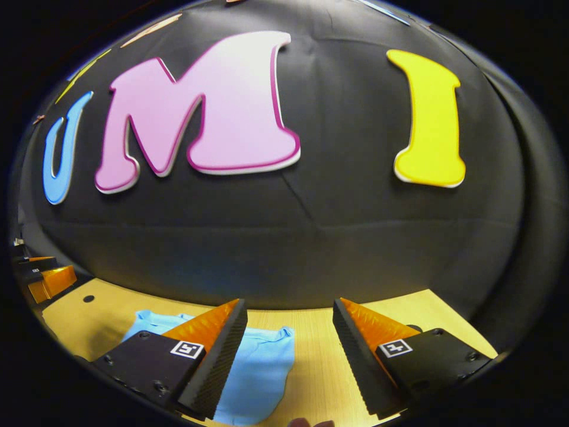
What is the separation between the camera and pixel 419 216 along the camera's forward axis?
0.267 m

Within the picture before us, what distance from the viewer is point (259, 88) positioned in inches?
7.94

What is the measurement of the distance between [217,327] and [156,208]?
0.814 feet

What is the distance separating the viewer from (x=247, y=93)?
0.203 metres

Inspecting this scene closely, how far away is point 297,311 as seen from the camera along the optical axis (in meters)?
0.345

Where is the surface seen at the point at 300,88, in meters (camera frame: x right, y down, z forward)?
(0.020, -0.194, 0.204)

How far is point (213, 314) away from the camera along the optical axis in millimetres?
106

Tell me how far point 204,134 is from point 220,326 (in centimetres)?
24.5

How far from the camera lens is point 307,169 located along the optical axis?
24.3cm

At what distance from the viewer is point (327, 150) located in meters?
0.235

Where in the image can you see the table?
(317, 367)

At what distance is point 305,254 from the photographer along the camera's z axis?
0.945 feet

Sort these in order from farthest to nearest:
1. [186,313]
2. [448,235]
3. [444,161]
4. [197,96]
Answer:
[186,313], [448,235], [444,161], [197,96]

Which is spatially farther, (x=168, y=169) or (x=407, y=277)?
(x=407, y=277)

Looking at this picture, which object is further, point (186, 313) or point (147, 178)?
point (186, 313)

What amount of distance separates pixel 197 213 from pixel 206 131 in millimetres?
135

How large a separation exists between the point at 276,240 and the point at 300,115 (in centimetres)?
20.5

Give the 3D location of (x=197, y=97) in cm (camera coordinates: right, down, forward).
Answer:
(-12.5, -18.8, 19.8)
